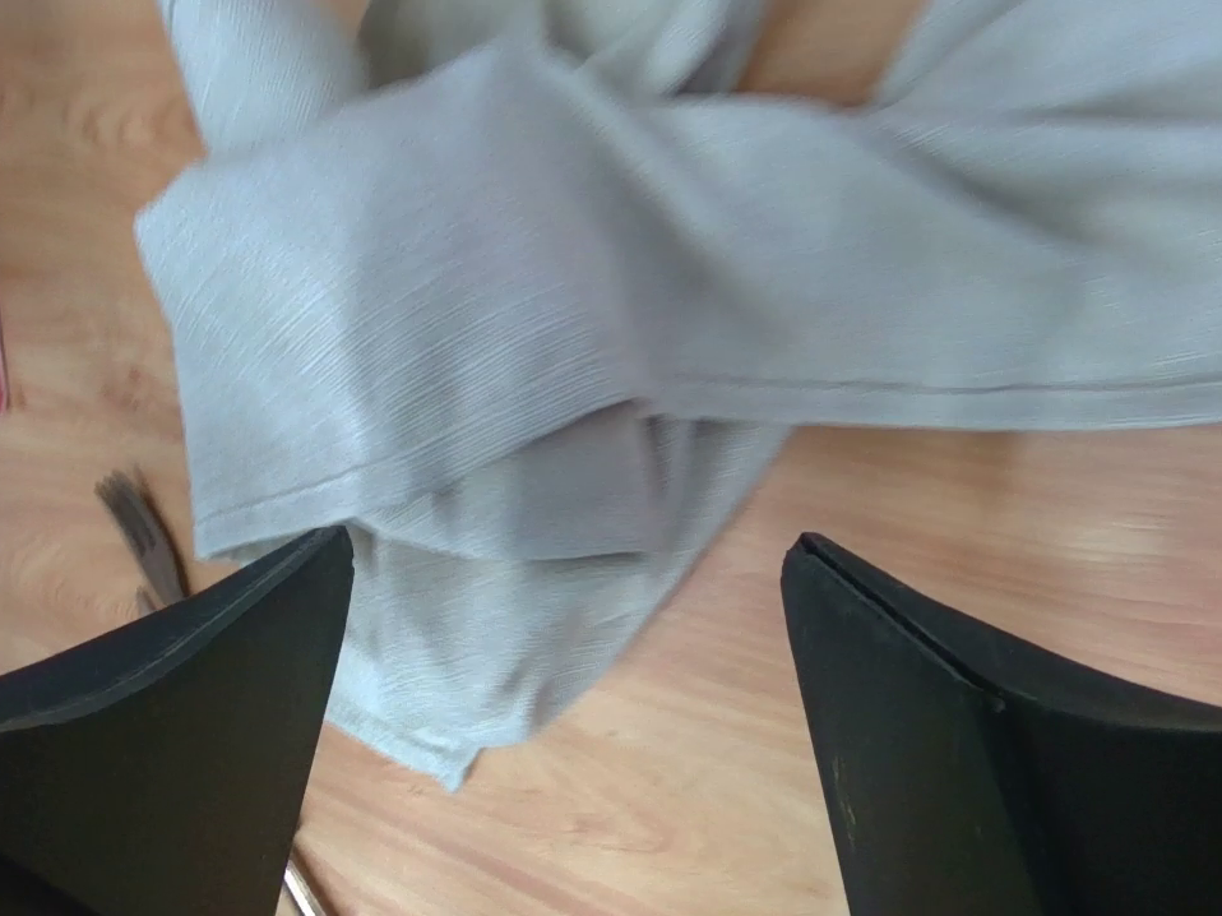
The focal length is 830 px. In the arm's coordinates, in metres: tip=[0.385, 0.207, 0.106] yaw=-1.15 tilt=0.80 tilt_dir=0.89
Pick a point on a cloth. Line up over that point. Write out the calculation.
Cloth: pixel (390, 299)
Spot straight below the gripper: (700, 463)
Error right in the image ≈ -0.052 m
Error up in the image ≈ 0.045 m
Image right, in the arm's axes = (cos(yaw), sin(yaw)) = (cos(-1.15), sin(-1.15)) = (0.408, -0.913)
Image up, in the arm's axes = (-sin(yaw), cos(yaw)) = (0.913, 0.408)
Move = error right × image right + error up × image up = -0.052 × (0.408, -0.913) + 0.045 × (0.913, 0.408) = (0.020, 0.066) m
Target = tip + move = (0.385, 0.207) + (0.020, 0.066) = (0.405, 0.273) m
Distance to move = √(0.020² + 0.066²) = 0.069 m
Lined up before the move (within 0.02 m)? 0.069 ≥ 0.02, so no
